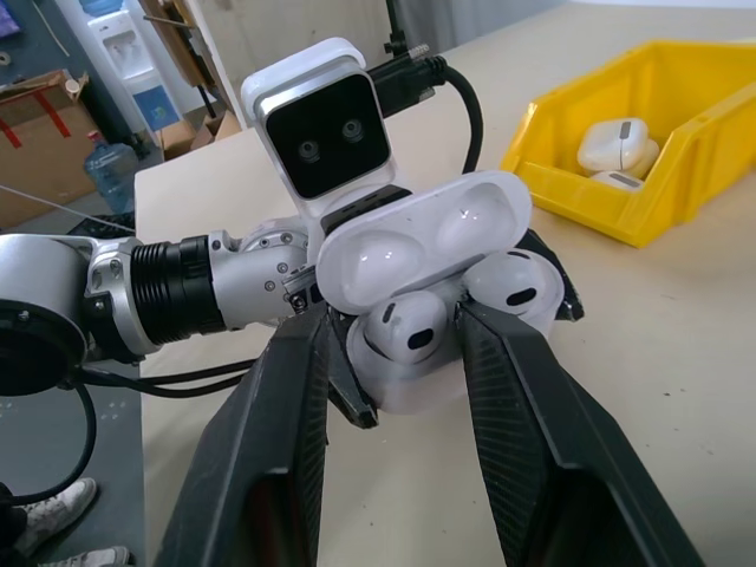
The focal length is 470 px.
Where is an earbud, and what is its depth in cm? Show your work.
Pixel: (405, 327)
Edges: (396, 296), (418, 361)
Apparent span = √((418 − 396)² + (361 − 296)²) = 69 px
Actual span ≈ 1.7 cm
Distance = focal length × actual span ÷ apparent span = 470 × 1.7 ÷ 69 = 11.6 cm
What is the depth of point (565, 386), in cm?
6.6
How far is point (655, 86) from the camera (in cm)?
38.7
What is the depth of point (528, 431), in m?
0.06
